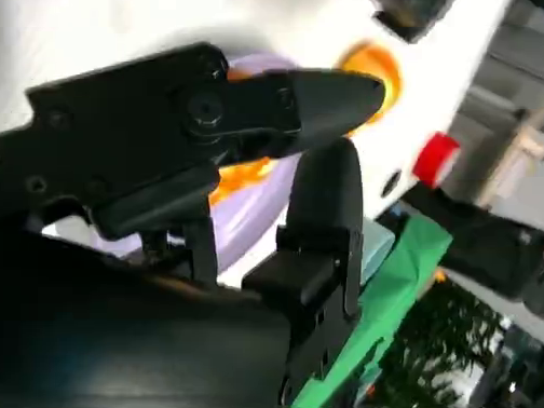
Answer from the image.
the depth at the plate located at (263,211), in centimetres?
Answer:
Approximately 38.7cm.
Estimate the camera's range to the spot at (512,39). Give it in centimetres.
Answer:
Approximately 212.3cm.
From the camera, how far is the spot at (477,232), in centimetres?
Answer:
Approximately 133.3cm.
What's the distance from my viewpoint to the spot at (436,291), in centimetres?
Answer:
Approximately 400.1cm.
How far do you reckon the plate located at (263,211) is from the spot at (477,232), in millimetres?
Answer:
Approximately 1166mm.
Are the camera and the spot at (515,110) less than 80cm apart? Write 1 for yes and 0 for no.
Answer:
0
